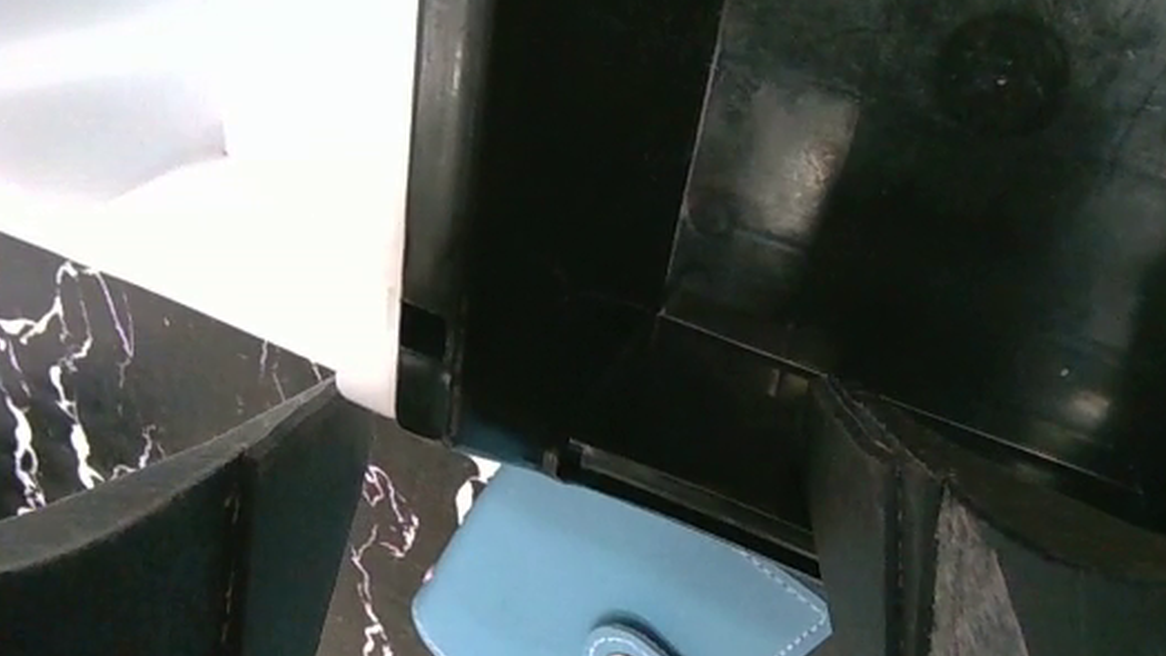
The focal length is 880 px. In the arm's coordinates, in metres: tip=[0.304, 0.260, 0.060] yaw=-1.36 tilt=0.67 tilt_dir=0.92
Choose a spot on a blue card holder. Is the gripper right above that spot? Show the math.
Blue card holder: pixel (621, 634)
Where the gripper would land: (583, 391)
Offset right in the image ~ -0.003 m
Offset up in the image ~ -0.075 m
Image right, in the arm's axes = (cos(yaw), sin(yaw)) = (cos(-1.36), sin(-1.36)) = (0.209, -0.978)
Image up, in the arm's axes = (-sin(yaw), cos(yaw)) = (0.978, 0.209)
Move = offset right * image right + offset up * image up = -0.003 * (0.209, -0.978) + (-0.075) * (0.978, 0.209) = (-0.074, -0.013) m
Target = tip + move = (0.304, 0.260) + (-0.074, -0.013) = (0.230, 0.247) m
Length of the move = sqrt((-0.074)**2 + (-0.013)**2) = 0.075 m
Lined up (within 0.02 m)? 0.075 >= 0.02, so no
